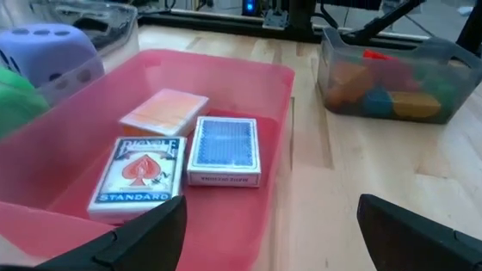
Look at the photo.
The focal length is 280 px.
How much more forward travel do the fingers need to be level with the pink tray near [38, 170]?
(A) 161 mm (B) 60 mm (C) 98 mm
C
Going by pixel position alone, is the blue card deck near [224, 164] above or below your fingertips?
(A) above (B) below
A
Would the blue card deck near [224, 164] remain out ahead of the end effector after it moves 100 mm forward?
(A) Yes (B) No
A
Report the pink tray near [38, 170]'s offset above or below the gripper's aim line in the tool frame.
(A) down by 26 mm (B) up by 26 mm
A
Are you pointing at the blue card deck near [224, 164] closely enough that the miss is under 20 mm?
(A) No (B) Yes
A
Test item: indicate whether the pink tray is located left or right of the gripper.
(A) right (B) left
B
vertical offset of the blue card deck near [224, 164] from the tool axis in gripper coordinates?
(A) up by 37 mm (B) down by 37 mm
B
